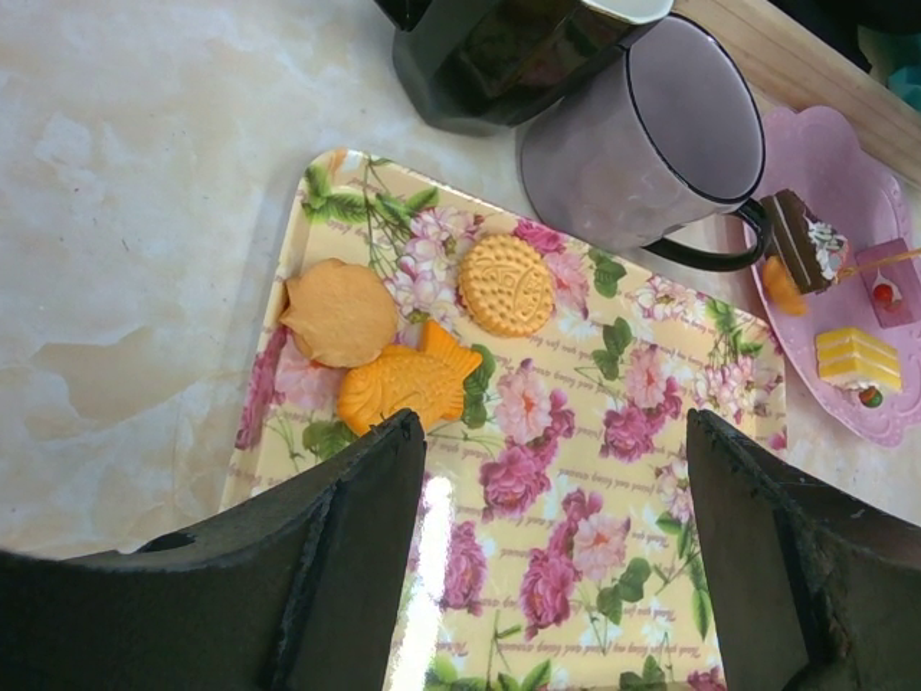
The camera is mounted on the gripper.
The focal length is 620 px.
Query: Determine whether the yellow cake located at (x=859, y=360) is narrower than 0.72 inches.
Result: No
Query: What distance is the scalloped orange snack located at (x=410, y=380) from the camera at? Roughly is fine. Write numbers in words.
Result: Nine inches
